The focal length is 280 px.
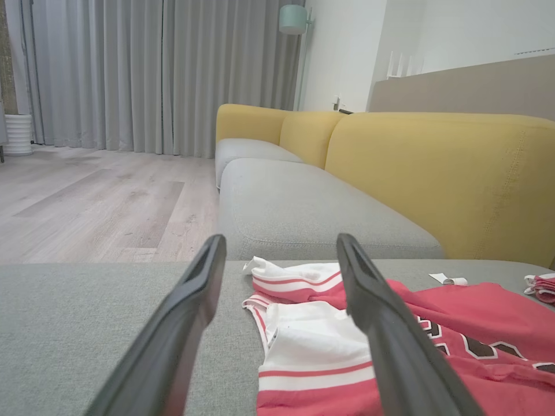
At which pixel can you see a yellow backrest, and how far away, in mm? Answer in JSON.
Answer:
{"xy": [458, 174], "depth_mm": 767}

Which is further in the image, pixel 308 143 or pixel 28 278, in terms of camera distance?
pixel 308 143

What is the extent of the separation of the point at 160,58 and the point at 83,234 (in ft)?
8.840

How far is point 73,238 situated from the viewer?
1.174 m

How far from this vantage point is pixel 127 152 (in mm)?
3334

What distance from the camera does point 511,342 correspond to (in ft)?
0.877

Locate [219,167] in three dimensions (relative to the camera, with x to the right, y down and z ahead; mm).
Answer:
(-397, -274, 1944)

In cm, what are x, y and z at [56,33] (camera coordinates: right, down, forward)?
(-229.8, -182.1, 290.1)

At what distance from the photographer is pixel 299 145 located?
218.2 centimetres

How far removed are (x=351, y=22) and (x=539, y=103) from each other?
5.629ft

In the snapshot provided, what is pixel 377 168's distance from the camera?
3.788 ft

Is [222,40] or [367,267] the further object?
[222,40]

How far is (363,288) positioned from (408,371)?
0.080 ft

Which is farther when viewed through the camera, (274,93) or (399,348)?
(274,93)

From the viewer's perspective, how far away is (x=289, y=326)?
26.1cm

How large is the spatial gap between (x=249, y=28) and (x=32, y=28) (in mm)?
2257

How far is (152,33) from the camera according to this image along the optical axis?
121.79 inches

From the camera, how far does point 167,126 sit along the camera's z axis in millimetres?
3404
